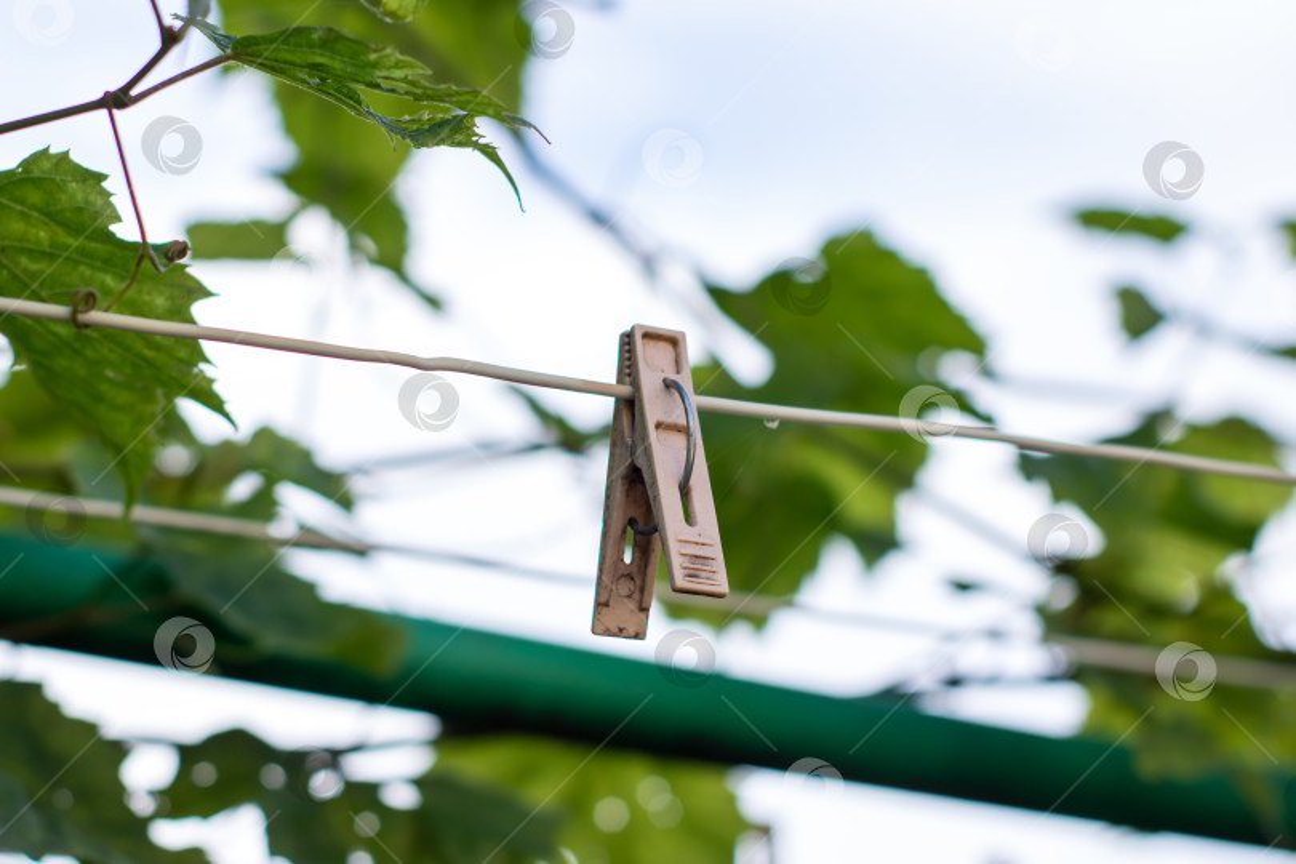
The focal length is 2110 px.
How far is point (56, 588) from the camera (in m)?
0.688
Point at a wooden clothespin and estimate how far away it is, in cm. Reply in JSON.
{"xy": [655, 488], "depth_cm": 47.4}
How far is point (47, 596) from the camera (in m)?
0.686
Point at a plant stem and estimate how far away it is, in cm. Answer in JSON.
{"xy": [181, 77], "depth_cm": 46.1}
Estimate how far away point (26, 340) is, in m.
0.534
